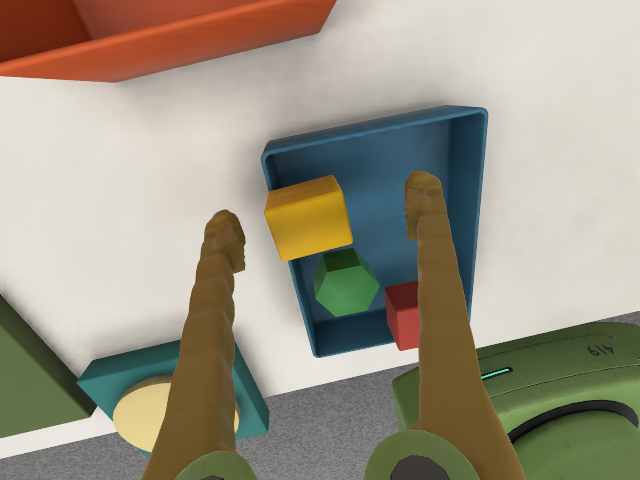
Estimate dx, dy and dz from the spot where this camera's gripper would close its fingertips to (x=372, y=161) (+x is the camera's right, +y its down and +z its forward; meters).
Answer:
(0.040, -0.042, 0.049)

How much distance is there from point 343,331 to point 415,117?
7.49 inches

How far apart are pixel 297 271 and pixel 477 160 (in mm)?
150

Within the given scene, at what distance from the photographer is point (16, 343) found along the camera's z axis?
24.8 centimetres

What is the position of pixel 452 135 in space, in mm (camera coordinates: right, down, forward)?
(98, -77, 214)

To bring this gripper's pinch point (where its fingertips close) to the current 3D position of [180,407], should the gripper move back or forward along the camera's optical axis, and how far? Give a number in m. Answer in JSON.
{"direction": "back", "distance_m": 0.106}

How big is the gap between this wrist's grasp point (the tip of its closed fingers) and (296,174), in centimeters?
6.1

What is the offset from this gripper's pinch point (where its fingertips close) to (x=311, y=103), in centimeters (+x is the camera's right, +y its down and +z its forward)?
(-0.7, -7.7, 3.0)

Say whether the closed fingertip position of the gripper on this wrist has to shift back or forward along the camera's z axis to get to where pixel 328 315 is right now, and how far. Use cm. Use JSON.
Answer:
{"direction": "forward", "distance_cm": 11.4}

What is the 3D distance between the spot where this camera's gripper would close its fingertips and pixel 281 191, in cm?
2.6

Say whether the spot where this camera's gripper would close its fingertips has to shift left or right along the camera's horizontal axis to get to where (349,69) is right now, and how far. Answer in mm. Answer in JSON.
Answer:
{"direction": "right", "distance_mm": 19}

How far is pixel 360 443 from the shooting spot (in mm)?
1730

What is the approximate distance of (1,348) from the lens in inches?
9.76

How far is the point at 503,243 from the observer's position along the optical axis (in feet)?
0.893

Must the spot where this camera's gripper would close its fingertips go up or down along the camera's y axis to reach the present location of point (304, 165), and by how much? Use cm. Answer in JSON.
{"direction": "up", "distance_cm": 3.8}

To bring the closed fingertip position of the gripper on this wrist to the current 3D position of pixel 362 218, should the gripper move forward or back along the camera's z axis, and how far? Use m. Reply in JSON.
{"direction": "forward", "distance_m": 0.070}

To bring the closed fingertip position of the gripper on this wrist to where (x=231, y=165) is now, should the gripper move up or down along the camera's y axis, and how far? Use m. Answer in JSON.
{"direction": "up", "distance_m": 0.038}

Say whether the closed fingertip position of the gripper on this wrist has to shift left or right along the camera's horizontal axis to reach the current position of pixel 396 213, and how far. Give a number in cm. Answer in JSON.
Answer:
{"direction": "right", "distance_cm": 6.4}

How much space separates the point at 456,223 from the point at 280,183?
0.145 metres

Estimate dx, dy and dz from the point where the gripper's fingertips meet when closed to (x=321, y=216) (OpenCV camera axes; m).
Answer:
(0.000, 0.005, -0.018)
